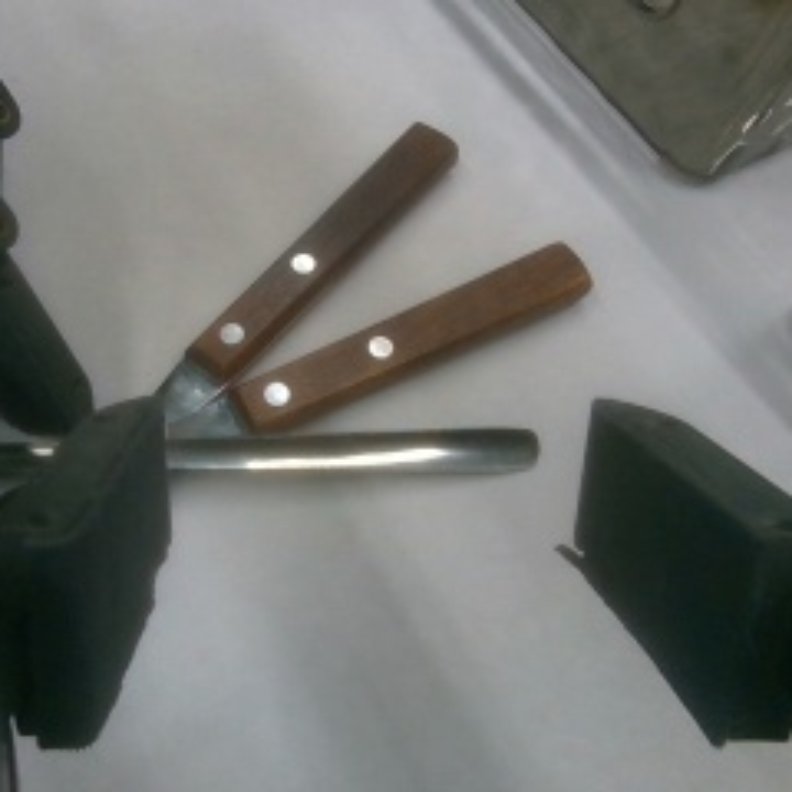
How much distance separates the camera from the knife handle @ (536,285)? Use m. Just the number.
0.181

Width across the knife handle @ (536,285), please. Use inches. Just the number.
0.5

